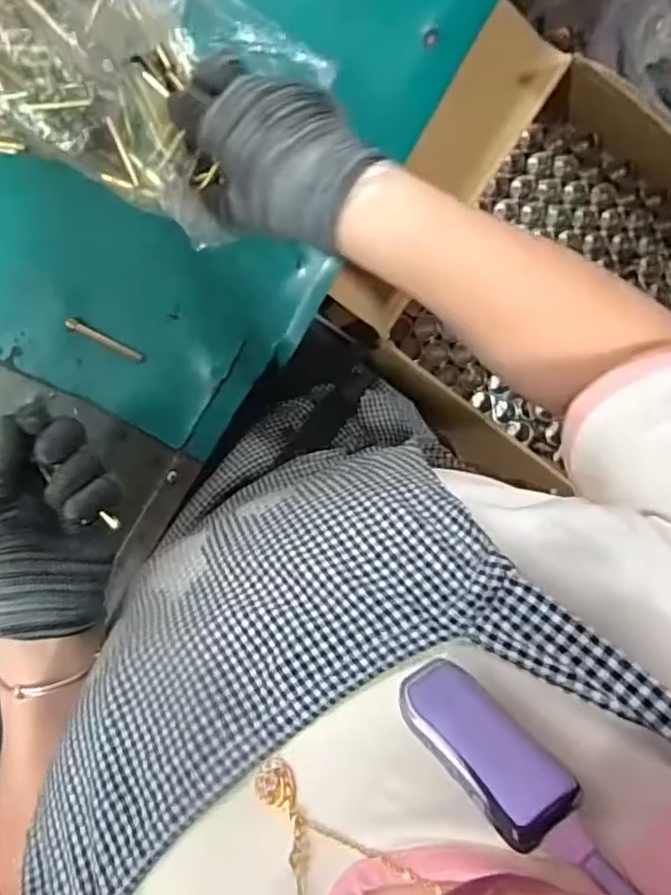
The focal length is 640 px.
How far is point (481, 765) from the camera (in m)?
0.18
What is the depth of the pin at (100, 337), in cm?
45.8
